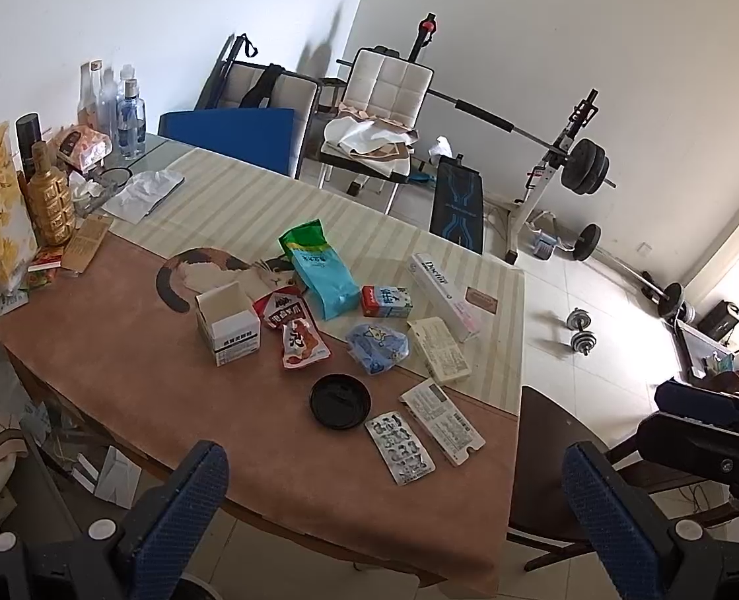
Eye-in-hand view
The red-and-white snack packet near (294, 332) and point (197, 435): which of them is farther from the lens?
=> the red-and-white snack packet near (294, 332)
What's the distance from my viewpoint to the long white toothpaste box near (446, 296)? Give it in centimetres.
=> 76.9 cm
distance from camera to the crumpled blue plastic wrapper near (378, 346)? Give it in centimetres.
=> 65.3 cm
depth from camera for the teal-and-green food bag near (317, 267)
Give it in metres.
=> 0.713 m
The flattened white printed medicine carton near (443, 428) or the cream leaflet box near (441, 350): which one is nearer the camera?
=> the flattened white printed medicine carton
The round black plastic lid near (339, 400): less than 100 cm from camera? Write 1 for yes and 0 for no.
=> 1
